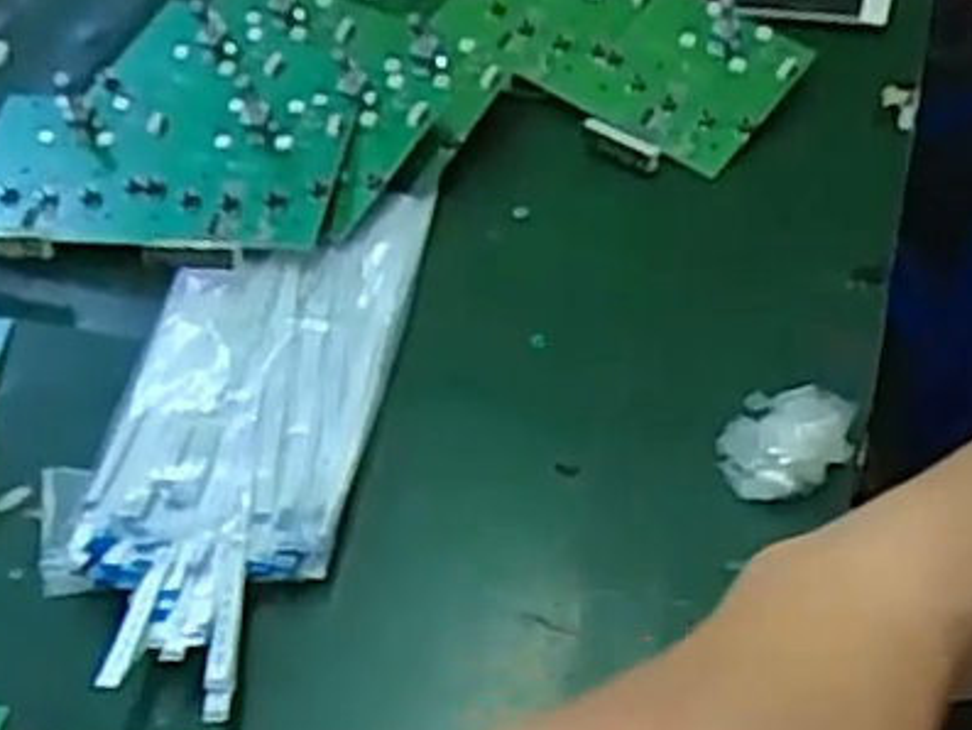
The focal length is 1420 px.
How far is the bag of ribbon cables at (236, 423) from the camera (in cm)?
48.8
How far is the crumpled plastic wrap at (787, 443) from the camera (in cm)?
47.3
